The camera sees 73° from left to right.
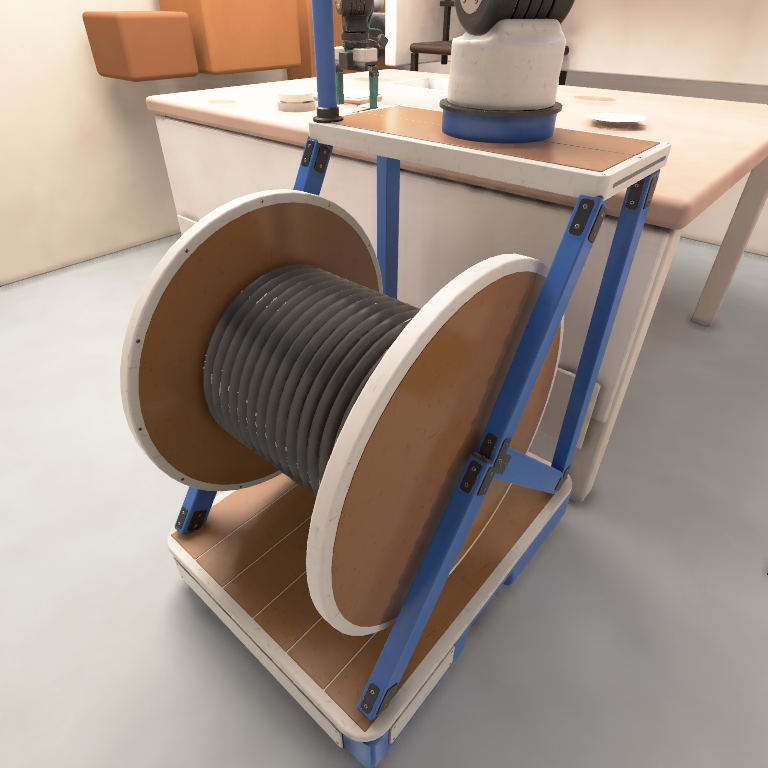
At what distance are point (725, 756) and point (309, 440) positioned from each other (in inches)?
33.97

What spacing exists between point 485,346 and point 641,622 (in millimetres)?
761

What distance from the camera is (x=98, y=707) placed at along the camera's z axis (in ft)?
2.963

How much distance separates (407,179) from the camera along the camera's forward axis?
1.170 metres

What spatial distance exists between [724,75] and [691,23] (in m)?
0.242

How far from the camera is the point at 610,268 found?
825 millimetres

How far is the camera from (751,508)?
4.158ft

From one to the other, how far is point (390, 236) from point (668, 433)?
0.995m

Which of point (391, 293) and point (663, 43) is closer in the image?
point (391, 293)

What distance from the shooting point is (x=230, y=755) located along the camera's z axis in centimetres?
84.6

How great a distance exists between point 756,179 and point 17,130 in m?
2.708

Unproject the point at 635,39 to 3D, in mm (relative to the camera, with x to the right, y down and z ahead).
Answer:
(1060, -1452, 2185)

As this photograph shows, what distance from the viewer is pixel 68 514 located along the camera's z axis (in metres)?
1.242

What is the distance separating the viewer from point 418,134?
78.3 centimetres

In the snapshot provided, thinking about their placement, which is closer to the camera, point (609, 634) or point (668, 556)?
point (609, 634)

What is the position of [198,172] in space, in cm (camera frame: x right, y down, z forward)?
(-61.3, -69.9, 171.4)

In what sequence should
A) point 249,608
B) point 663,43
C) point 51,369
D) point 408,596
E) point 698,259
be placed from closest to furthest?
point 408,596 < point 249,608 < point 51,369 < point 663,43 < point 698,259

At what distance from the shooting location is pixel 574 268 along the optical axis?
0.640 m

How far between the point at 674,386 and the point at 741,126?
75.1 centimetres

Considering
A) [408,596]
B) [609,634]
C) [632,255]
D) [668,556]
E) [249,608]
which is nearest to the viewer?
[408,596]

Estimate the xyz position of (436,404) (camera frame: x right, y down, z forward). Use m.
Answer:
(0.060, 0.024, 0.595)

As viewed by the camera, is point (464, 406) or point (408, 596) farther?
point (408, 596)

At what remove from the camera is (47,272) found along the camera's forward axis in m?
2.342
